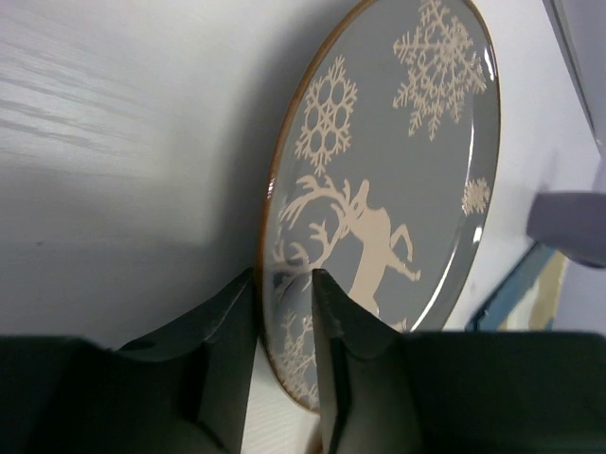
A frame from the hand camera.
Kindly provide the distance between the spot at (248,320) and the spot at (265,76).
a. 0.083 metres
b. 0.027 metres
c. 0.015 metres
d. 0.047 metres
a
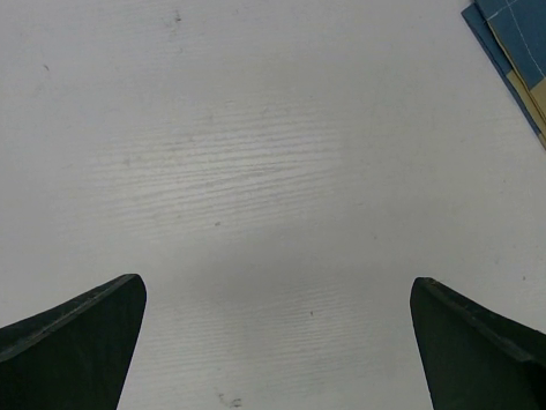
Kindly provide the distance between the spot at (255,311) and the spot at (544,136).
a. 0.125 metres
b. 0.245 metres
b
